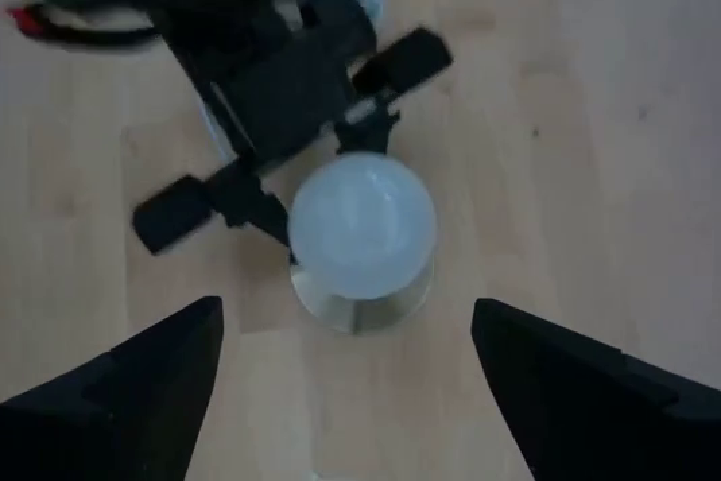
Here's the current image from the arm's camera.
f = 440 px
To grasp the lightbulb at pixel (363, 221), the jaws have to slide right.
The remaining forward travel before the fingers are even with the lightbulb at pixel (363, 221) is 70 millimeters.
